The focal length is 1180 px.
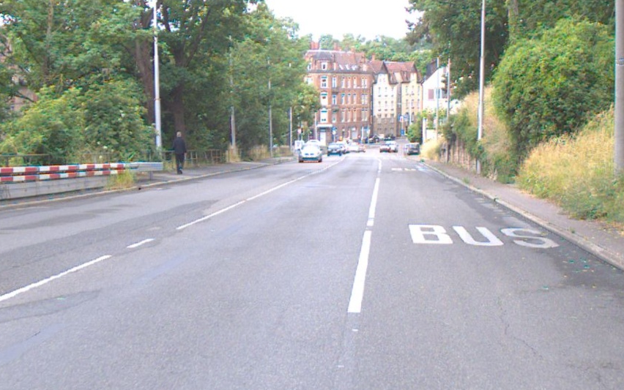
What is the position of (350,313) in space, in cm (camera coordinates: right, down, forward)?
(33, 99, 1051)

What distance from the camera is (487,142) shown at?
170 feet

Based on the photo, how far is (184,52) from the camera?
65.7 meters

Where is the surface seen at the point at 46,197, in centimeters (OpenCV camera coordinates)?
(-655, 8, 2898)

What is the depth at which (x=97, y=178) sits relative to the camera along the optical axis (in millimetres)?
35631

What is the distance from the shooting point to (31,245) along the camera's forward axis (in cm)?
1666

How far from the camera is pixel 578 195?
81.3 feet

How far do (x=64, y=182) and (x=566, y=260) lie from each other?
18609 mm

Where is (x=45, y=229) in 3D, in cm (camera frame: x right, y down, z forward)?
(-446, 55, 1960)

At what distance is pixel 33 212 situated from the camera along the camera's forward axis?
23.7 meters

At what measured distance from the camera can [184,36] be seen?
210 ft

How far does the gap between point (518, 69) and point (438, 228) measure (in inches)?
820

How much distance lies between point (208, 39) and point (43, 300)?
178ft

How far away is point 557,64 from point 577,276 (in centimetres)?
2703

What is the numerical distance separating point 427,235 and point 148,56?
40854 mm

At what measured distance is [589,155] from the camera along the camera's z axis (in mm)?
31350

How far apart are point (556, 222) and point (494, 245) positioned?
171 inches

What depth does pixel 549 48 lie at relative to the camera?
4065 centimetres
